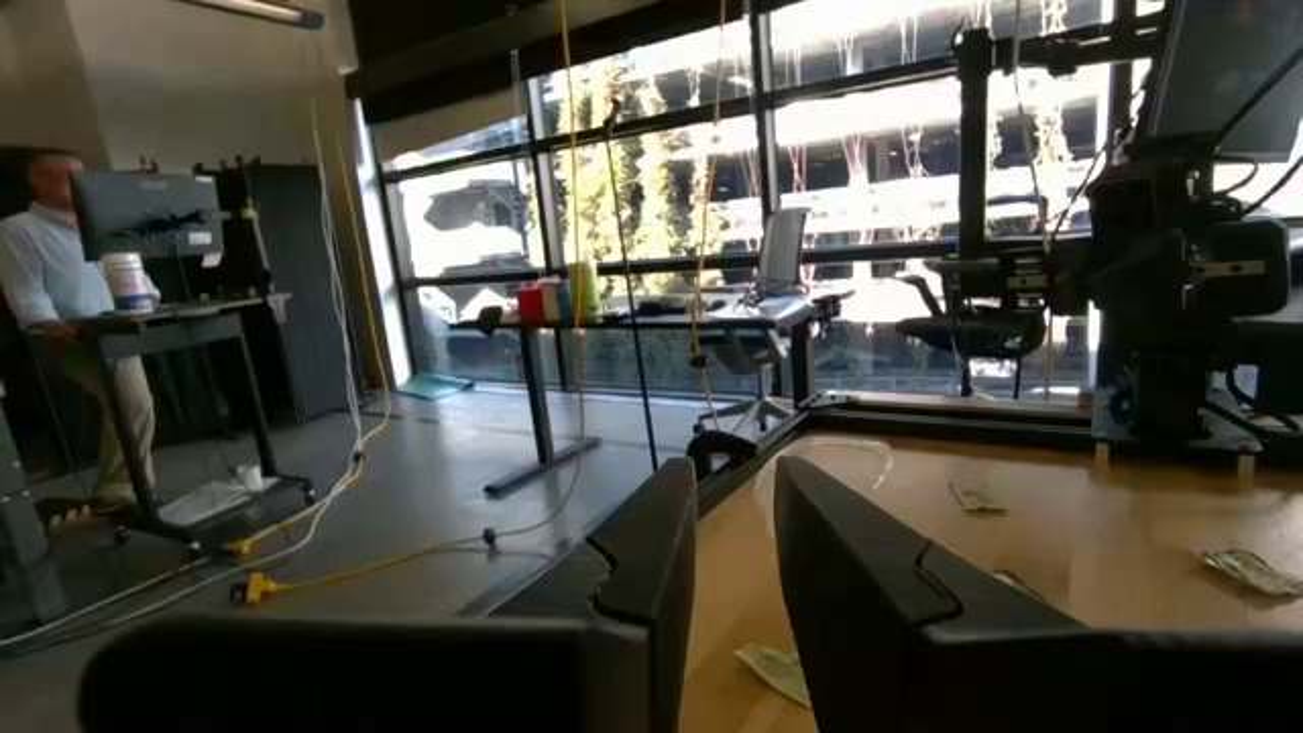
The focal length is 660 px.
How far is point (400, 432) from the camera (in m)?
3.807
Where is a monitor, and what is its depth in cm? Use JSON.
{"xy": [147, 212], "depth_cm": 238.1}
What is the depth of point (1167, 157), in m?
0.551
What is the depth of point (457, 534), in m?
2.459
